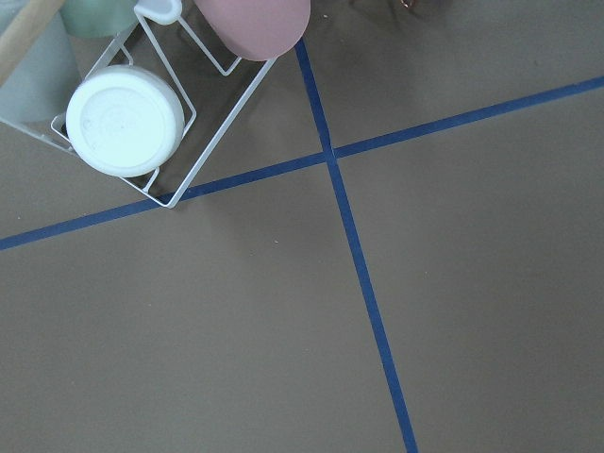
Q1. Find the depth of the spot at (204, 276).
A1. That's 0.396 meters.

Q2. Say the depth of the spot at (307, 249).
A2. I'd estimate 0.396 meters.

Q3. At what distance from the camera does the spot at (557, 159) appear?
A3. It's about 0.395 meters away.

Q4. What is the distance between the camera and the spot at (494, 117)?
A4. That's 0.398 meters.

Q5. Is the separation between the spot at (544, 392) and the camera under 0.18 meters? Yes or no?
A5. No.

